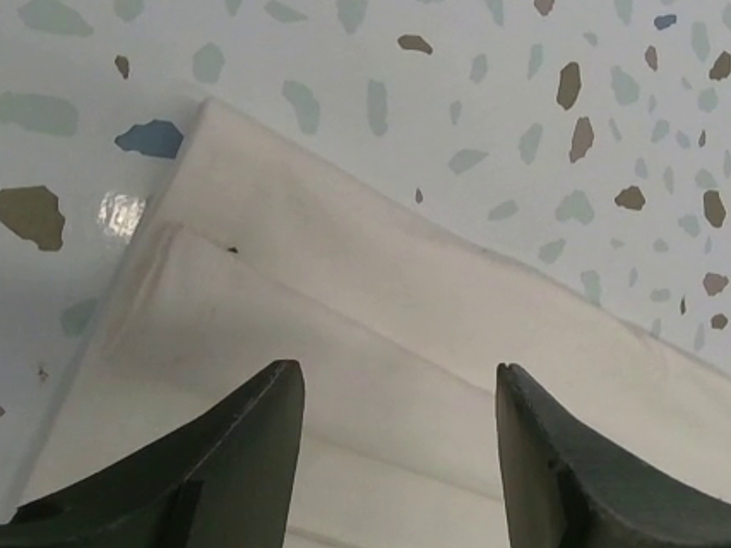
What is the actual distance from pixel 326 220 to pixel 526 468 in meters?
0.136

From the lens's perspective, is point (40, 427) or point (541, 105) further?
point (541, 105)

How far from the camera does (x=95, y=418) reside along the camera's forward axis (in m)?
0.197

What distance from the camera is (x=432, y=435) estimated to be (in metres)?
0.249

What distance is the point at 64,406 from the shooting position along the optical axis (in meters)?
0.193

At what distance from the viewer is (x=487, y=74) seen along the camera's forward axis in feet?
0.820

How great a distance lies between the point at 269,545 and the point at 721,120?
0.998ft

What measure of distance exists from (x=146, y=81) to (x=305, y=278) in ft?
0.248

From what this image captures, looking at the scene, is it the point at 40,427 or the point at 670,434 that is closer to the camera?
the point at 40,427

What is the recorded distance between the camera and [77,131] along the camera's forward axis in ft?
0.626

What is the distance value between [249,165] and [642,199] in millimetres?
182

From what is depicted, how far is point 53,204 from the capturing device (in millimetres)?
189

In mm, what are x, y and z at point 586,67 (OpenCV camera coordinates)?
(93, -87, 272)

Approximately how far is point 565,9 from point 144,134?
0.571 feet

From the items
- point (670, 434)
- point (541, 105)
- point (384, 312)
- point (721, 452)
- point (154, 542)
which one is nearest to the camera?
point (154, 542)

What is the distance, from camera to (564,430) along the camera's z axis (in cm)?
10.0

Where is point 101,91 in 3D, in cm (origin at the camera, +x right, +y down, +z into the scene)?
(-7.3, -5.1, 19.3)

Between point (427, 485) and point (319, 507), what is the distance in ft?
0.143

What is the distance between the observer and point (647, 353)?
0.988 ft

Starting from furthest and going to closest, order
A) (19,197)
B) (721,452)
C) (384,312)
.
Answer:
(721,452) > (384,312) > (19,197)

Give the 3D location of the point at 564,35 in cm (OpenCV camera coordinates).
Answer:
(8.2, -9.8, 26.6)

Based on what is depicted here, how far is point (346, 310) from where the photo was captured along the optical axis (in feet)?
0.754

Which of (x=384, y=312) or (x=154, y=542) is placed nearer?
(x=154, y=542)
